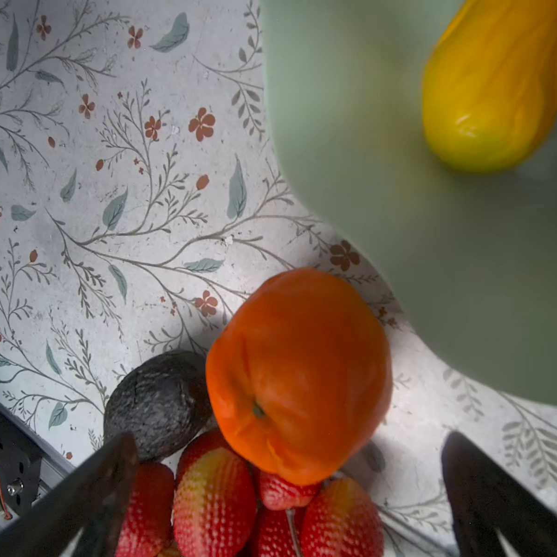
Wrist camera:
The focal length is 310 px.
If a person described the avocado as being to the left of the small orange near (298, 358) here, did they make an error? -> no
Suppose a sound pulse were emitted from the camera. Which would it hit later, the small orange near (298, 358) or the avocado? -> the avocado
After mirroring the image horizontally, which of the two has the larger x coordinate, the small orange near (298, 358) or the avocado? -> the avocado
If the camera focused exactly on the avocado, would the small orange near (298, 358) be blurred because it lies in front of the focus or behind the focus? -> in front of the focus
